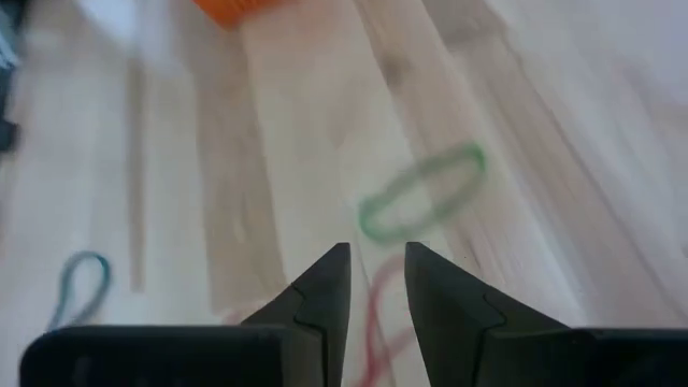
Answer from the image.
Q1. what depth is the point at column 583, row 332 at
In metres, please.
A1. 0.038

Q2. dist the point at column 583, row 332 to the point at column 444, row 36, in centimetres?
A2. 22.4

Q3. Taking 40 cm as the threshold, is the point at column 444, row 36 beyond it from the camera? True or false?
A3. false

